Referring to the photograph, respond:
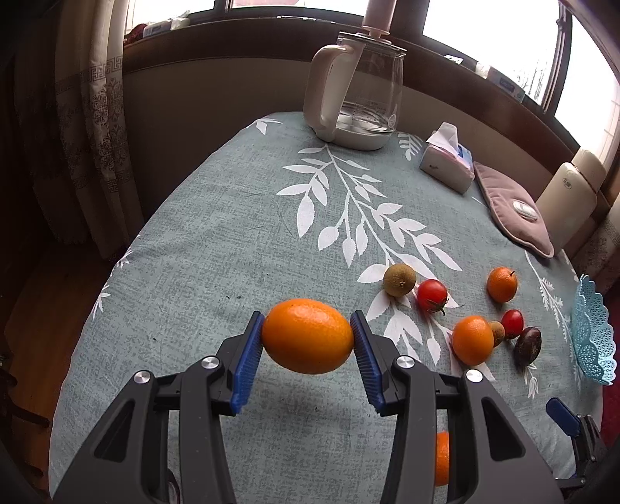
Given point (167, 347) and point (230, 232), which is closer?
point (167, 347)

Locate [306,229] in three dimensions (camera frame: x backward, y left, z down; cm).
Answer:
(-20.9, 0.1, -2.3)

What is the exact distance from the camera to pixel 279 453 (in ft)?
0.327

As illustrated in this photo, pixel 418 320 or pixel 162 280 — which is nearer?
pixel 162 280

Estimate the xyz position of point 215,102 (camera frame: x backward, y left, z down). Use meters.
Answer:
(-0.502, 0.243, -0.404)

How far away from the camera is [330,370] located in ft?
0.339

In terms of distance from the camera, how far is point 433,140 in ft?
1.059

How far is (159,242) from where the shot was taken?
0.169m

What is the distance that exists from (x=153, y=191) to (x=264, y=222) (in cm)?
79.3

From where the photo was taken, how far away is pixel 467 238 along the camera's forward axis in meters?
0.248

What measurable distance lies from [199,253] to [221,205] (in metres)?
0.056

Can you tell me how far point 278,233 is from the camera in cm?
20.0

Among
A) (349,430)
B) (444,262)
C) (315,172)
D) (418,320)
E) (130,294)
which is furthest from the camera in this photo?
(315,172)

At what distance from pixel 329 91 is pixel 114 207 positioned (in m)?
0.788

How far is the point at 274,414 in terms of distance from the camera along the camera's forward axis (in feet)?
0.379

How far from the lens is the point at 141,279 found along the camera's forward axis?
14.7 cm

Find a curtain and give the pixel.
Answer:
(89,116)

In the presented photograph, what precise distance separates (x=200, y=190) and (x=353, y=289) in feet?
0.560

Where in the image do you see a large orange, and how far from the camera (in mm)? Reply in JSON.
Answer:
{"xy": [308, 335], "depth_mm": 96}
